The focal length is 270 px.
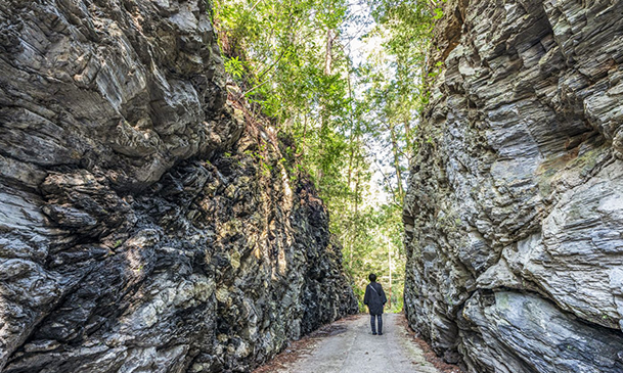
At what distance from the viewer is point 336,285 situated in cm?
1762

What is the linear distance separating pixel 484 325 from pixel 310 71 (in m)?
10.3

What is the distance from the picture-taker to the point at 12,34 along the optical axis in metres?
3.18

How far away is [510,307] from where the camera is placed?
199 inches

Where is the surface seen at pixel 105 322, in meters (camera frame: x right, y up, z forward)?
(-3.03, -2.00, 3.90)

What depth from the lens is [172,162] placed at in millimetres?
5772

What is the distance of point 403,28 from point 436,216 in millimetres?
9823

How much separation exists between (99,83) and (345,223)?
71.9ft

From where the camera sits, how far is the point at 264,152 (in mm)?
10348

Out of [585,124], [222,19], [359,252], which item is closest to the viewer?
[585,124]

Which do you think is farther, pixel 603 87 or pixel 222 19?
pixel 222 19

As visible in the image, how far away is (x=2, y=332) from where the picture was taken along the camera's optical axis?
2853 mm

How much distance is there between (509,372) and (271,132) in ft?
37.1

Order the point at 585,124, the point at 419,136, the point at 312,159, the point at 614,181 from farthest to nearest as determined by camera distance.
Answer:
the point at 312,159 → the point at 419,136 → the point at 585,124 → the point at 614,181

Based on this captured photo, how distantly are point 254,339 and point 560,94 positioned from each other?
850 cm

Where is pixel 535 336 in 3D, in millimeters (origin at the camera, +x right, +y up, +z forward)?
(3620, -2441, 4393)

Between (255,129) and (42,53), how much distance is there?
7.08 meters

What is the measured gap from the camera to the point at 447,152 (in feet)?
26.3

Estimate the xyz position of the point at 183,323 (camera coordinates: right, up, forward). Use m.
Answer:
(-2.38, -2.55, 4.94)

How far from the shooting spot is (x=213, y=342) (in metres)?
5.62

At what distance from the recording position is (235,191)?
8020mm

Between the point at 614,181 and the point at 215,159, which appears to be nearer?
the point at 614,181

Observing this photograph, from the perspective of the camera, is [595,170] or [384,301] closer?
[595,170]
